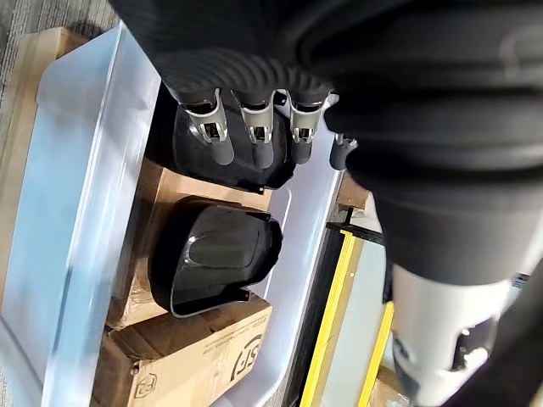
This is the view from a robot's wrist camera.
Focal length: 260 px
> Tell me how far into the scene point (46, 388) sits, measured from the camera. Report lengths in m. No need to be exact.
0.19 m
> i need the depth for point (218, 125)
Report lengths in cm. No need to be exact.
13 cm
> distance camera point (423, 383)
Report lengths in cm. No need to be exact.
7 cm
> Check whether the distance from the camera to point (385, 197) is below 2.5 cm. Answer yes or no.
no
